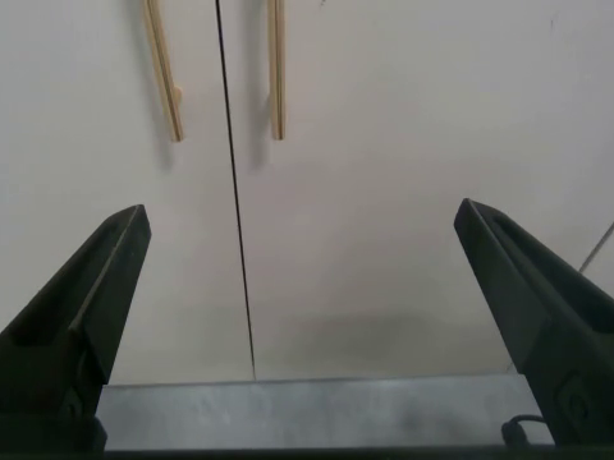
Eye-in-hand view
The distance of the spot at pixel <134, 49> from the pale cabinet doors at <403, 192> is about 242 millimetres.
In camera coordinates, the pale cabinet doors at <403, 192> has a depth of 374 millimetres.
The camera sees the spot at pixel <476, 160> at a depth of 359 millimetres.
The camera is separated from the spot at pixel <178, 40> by 259 millimetres.
